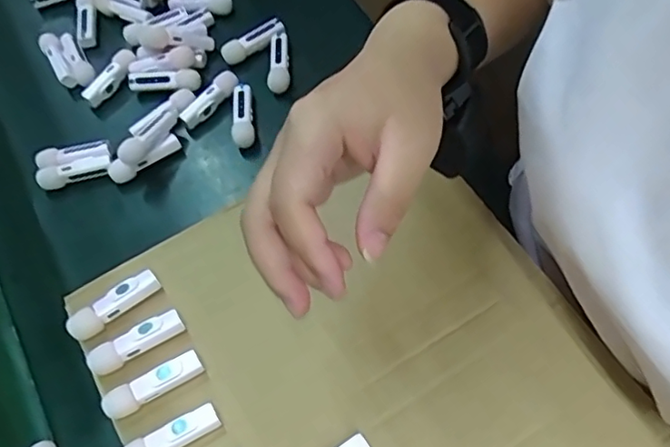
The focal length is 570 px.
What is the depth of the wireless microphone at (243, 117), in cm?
51.3
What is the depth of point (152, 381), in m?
0.362
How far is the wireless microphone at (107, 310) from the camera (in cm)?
39.4
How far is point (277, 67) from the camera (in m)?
0.524
